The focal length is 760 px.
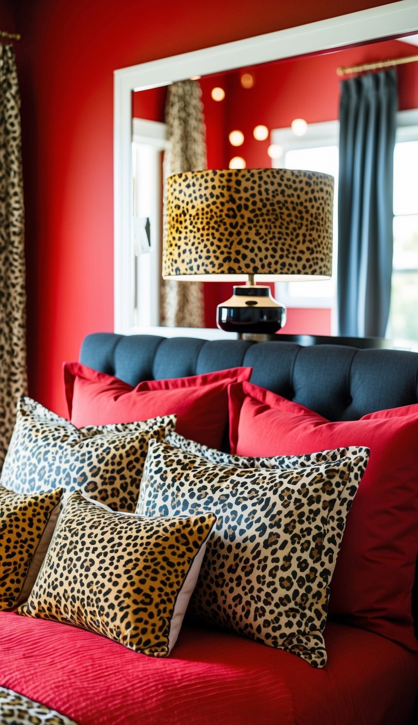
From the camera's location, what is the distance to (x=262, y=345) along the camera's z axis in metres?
2.21

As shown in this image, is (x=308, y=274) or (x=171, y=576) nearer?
(x=171, y=576)

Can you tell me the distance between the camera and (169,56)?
2986 mm

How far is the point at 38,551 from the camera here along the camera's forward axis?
5.63 feet

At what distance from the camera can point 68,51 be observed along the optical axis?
135 inches

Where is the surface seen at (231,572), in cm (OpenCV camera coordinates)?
(4, 41, 149)

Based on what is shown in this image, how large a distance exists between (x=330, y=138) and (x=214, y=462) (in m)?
1.22

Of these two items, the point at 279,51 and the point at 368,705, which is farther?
the point at 279,51

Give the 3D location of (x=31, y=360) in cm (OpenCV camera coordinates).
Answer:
(-88, -1, 379)

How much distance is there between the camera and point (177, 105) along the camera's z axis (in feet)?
9.55

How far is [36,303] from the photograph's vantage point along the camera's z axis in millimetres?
3736

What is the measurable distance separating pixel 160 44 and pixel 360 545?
226cm

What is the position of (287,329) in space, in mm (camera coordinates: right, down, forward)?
(265, -111, 2594)

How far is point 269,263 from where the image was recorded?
2.10 metres

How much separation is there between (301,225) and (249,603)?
3.52ft

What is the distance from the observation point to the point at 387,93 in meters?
2.27

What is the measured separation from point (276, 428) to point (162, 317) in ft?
4.25

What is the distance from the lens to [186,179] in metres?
2.18

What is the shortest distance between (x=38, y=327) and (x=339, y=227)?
1.84 metres

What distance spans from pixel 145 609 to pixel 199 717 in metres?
0.22

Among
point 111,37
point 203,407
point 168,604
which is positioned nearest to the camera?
point 168,604

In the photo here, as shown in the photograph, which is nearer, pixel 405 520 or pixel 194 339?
pixel 405 520

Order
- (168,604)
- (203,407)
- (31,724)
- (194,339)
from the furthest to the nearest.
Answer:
(194,339) → (203,407) → (168,604) → (31,724)
